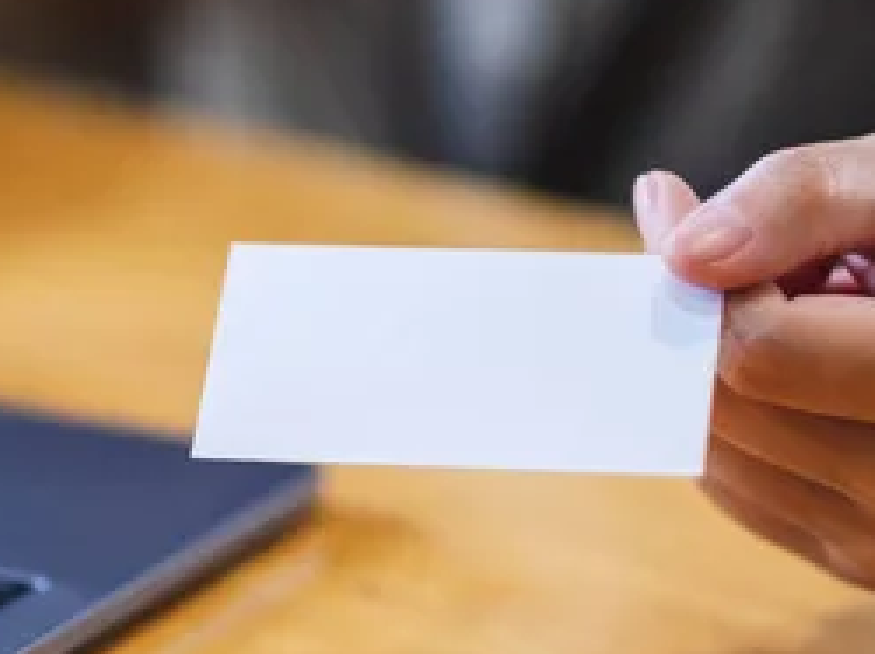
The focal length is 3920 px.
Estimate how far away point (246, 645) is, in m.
0.760
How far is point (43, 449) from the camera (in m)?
0.847
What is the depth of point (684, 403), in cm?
65.5
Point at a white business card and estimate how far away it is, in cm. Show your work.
Location: (456, 358)
Opposite edges: (211, 351), (715, 365)
Apparent size = sqrt((715 - 211)**2 + (365 - 351)**2) = 504 px
Real size ~ 8.6 cm
Depth = focal length * real size / apparent size = 3920 * 8.6 / 504 = 66.9 cm
